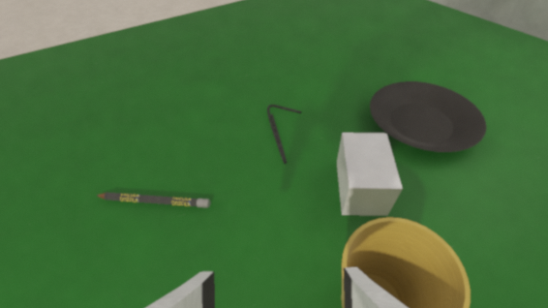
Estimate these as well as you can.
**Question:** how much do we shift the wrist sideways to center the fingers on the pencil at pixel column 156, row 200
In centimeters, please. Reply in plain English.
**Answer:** It's 15.3 cm to the left.

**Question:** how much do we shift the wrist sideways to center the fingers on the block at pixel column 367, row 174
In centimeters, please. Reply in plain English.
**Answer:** It's 8.4 cm to the right.

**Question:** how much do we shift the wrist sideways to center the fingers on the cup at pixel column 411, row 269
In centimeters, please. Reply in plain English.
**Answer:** It's 10.7 cm to the right.

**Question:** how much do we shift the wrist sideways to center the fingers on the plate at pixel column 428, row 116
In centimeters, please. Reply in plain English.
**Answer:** It's 22.0 cm to the right.

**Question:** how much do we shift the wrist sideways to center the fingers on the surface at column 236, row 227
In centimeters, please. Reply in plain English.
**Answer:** It's 5.7 cm to the left.

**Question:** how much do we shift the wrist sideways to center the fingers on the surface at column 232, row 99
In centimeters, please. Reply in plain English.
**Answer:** It's 9.7 cm to the left.

